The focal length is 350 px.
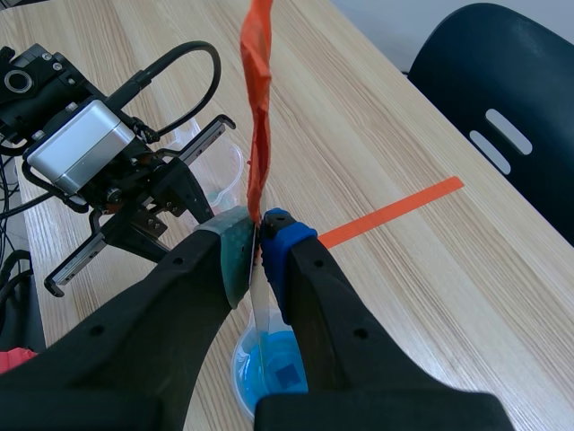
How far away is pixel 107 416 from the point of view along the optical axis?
0.044 metres

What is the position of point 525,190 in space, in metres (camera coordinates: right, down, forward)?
(0.368, -0.036, 0.550)

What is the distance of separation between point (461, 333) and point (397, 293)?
0.079 m

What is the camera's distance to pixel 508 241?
44.4 centimetres

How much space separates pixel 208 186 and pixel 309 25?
40.3 centimetres

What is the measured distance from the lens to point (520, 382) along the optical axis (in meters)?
0.360

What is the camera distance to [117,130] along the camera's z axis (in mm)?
175

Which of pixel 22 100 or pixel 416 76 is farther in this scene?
pixel 416 76

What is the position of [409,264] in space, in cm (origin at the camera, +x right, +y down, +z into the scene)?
(14.1, 6.1, 42.3)

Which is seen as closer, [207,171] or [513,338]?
[513,338]

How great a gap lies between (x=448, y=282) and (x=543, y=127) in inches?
11.65

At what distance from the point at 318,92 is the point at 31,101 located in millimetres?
421

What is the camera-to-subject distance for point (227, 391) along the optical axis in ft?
1.130

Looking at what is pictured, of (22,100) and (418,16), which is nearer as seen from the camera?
(22,100)

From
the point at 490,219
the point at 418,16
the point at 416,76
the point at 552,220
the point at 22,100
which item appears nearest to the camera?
the point at 22,100

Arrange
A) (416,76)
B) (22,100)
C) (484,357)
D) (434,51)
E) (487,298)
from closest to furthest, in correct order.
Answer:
1. (22,100)
2. (484,357)
3. (487,298)
4. (434,51)
5. (416,76)

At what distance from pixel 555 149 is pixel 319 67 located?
0.383 metres

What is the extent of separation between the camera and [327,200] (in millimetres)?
464

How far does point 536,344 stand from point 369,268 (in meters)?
0.197

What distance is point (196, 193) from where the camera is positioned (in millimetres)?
254

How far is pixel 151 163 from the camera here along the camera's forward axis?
243mm

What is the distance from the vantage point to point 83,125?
0.554 feet

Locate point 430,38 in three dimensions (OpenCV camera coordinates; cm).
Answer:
(25.3, -32.1, 63.5)
